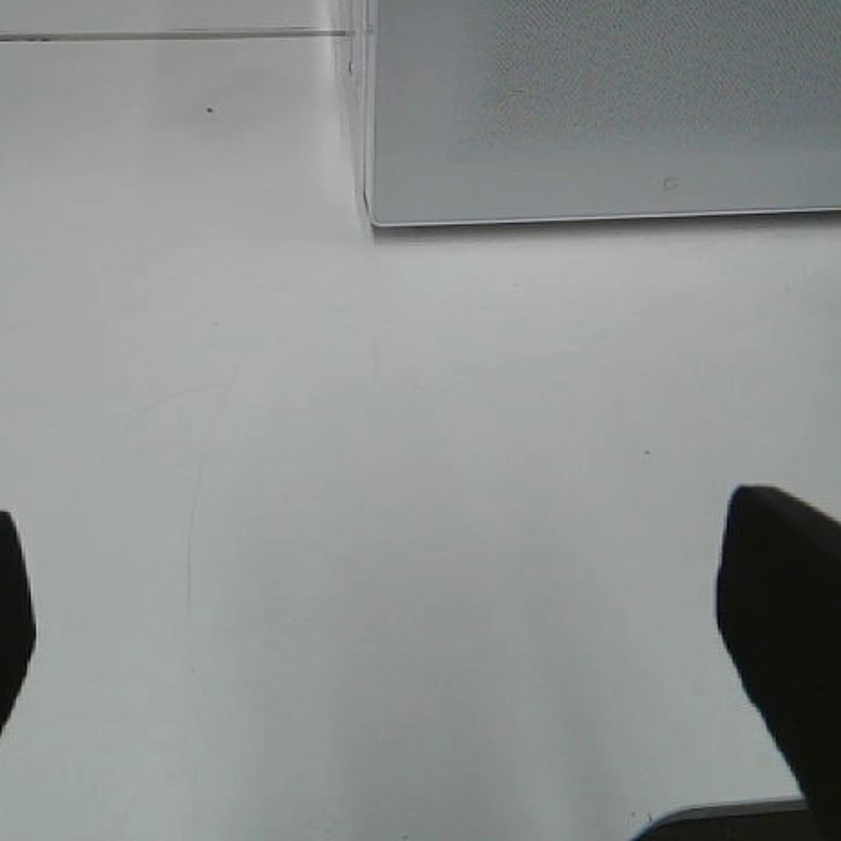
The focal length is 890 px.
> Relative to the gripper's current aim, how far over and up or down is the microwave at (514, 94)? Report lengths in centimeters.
right by 8; up by 4
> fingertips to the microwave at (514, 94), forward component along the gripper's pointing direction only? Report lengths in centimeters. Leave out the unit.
40
